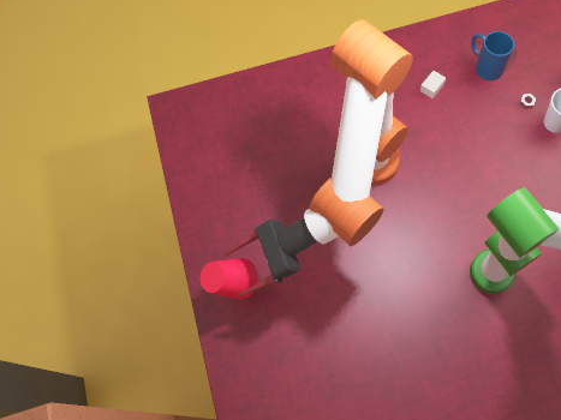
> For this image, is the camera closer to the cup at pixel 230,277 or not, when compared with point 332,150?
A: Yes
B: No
A
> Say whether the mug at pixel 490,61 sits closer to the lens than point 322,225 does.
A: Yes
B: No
B
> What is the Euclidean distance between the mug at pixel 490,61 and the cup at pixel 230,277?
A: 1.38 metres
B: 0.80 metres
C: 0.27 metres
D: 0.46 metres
B
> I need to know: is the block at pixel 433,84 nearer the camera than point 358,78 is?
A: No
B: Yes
A
